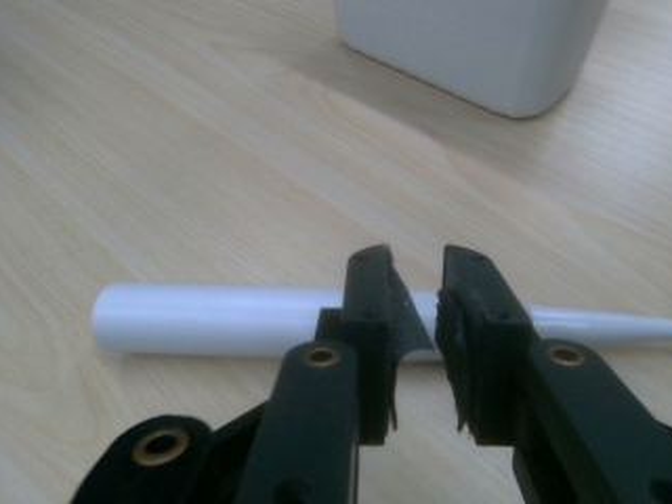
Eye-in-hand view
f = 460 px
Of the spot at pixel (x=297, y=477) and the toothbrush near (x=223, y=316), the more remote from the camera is the toothbrush near (x=223, y=316).
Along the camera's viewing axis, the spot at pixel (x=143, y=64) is 29.1 centimeters out.
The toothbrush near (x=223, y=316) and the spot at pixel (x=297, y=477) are 11.6 centimeters apart.
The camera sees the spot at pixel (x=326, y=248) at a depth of 19.7 centimeters.
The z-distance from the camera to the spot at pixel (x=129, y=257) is 20.5 centimeters.
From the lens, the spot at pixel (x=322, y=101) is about 25.3 centimeters away.
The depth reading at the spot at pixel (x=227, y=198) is 21.9 centimeters.
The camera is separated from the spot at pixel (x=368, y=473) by 14.2 centimeters.
